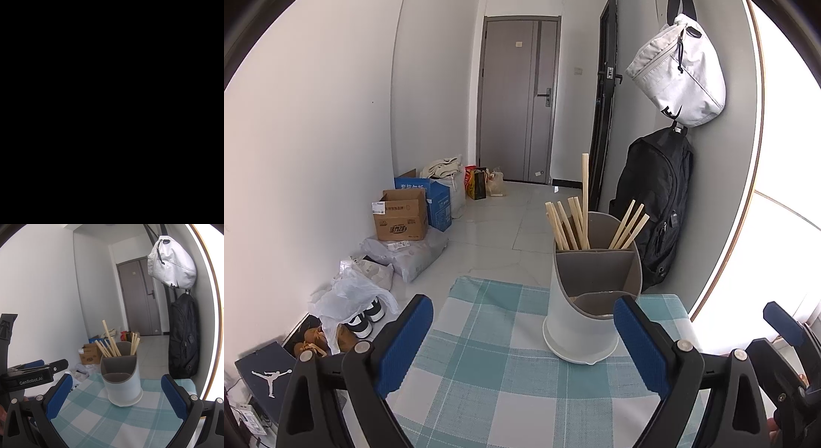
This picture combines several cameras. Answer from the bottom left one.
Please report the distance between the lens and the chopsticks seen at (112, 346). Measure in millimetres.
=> about 330 millimetres
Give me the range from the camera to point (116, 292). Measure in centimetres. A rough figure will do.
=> about 247 centimetres
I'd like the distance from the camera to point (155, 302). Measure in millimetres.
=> about 2238 millimetres
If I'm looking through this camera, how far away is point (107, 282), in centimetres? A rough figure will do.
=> about 212 centimetres
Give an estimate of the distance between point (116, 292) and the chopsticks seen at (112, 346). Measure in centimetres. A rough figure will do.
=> about 242 centimetres
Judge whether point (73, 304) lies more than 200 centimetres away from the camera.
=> no
